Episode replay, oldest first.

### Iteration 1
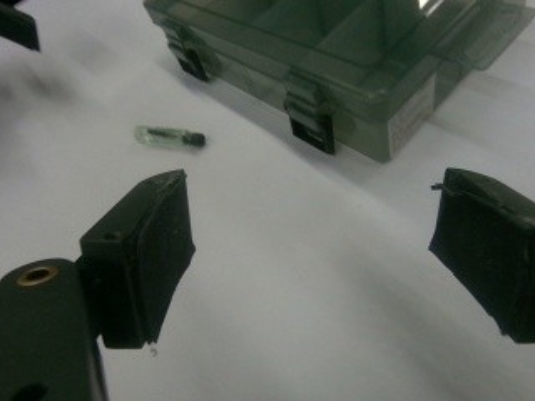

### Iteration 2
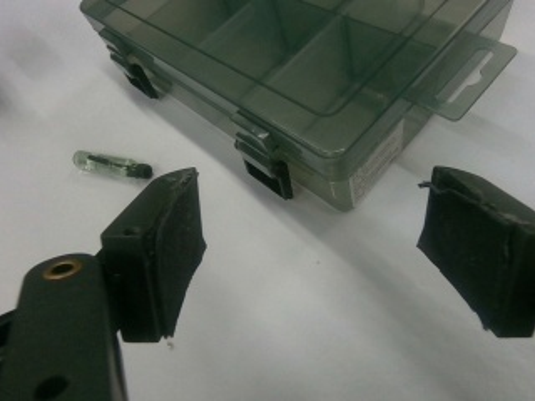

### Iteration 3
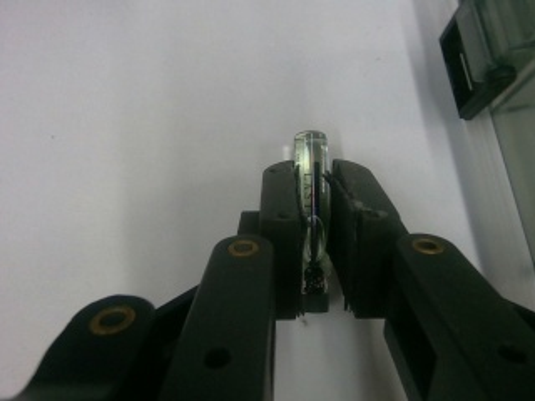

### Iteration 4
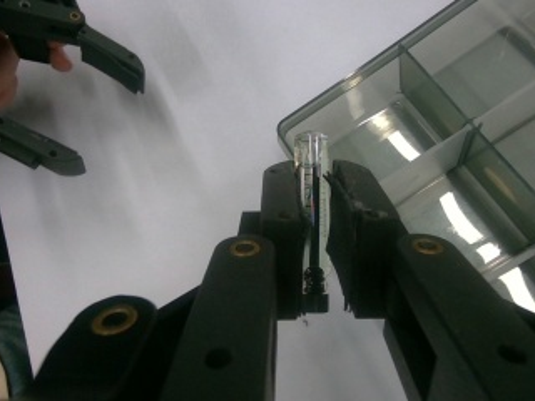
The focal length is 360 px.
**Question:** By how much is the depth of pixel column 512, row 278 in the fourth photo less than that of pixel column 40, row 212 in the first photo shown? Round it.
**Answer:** 4 inches

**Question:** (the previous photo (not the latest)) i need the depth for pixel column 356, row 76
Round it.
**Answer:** 5 inches

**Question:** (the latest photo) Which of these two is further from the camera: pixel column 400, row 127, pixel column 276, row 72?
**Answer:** pixel column 276, row 72

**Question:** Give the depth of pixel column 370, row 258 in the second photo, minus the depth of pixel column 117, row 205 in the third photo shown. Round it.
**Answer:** 1 inch

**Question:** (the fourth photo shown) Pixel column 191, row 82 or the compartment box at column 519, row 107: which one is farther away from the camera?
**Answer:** pixel column 191, row 82

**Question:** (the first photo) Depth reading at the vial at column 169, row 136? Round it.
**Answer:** 9 inches

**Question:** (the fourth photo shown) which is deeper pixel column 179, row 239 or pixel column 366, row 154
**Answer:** pixel column 179, row 239

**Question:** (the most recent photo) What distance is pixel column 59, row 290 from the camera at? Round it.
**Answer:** 9 inches

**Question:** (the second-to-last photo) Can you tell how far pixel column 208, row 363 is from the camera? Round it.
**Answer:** 2 inches

